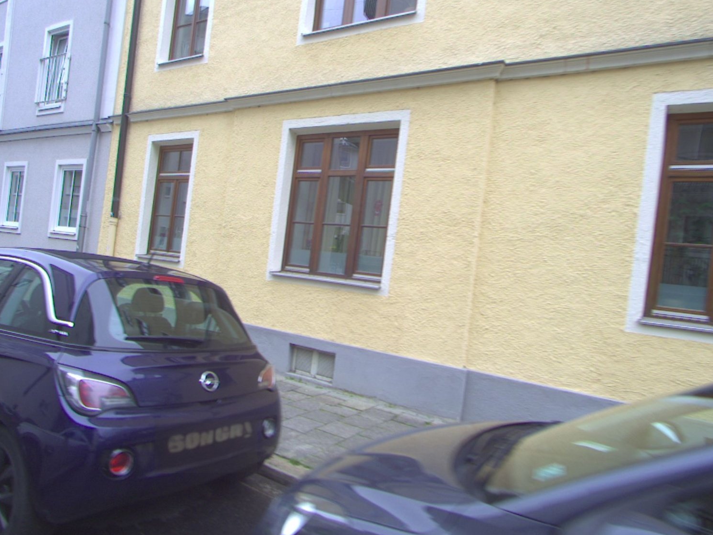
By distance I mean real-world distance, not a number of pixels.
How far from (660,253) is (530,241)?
1.19 metres

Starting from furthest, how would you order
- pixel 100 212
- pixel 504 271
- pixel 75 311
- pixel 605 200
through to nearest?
pixel 100 212 → pixel 504 271 → pixel 605 200 → pixel 75 311

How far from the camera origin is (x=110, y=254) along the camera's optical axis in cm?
885

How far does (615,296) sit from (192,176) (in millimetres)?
6442

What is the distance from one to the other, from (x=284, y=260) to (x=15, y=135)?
852cm

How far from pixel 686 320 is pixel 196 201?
271 inches

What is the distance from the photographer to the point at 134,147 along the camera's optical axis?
886cm

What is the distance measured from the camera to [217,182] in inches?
300

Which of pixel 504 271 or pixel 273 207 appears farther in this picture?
pixel 273 207

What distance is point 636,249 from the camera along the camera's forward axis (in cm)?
450

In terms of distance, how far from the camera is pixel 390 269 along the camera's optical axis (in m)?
5.81

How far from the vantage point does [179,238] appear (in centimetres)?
883

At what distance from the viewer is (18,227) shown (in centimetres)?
1101

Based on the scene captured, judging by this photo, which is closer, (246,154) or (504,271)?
(504,271)

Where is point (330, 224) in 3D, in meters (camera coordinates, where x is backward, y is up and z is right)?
(-6.52, 0.57, -0.36)

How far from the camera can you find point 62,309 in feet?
8.15

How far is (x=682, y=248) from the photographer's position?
15.0ft

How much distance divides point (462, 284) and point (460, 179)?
115cm

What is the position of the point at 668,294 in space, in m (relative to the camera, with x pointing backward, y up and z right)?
(-4.50, -0.25, 3.00)

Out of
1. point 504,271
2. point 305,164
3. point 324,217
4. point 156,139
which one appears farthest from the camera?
point 156,139

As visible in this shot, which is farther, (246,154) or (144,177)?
(144,177)

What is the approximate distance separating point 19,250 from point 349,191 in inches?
332

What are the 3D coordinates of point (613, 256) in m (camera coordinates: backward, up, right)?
(-4.63, 0.10, 2.52)
